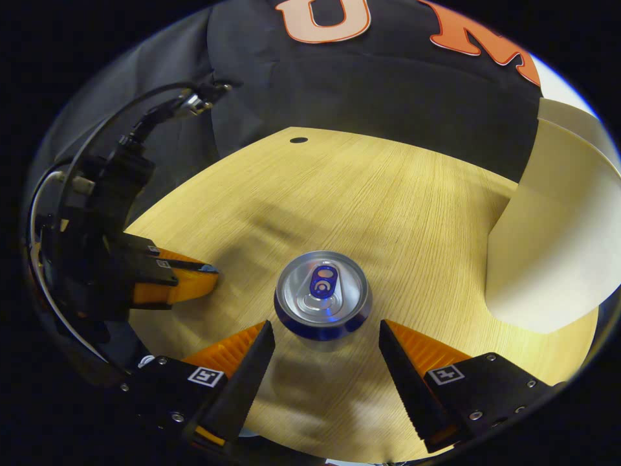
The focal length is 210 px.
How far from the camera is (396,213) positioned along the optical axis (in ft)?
0.965

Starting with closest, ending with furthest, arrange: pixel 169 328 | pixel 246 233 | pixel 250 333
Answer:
pixel 250 333
pixel 169 328
pixel 246 233

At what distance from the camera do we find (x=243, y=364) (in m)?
0.083

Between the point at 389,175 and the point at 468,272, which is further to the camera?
the point at 389,175

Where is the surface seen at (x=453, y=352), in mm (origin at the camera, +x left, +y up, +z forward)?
(-78, -75, 75)

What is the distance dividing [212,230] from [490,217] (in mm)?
473

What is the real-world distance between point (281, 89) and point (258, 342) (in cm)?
64.6

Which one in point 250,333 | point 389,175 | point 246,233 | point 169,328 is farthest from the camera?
point 389,175

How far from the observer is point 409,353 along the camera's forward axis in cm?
8.6

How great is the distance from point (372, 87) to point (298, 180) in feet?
1.035

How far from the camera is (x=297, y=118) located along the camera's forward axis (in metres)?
0.539

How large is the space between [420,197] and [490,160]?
0.906 feet

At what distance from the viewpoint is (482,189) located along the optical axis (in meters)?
0.315

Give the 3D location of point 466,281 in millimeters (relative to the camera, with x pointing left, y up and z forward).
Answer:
(-191, -66, 195)

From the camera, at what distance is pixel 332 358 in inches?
6.27

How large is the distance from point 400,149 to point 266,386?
0.562 metres

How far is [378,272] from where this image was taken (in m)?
0.225

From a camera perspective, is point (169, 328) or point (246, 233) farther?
point (246, 233)

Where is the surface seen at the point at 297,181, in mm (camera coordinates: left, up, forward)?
(24, 108, 373)

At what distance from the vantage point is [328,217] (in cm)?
30.1

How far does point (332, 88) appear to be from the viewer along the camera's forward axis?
0.399m

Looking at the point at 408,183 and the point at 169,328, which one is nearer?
the point at 169,328

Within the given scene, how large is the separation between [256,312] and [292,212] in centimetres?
17.7
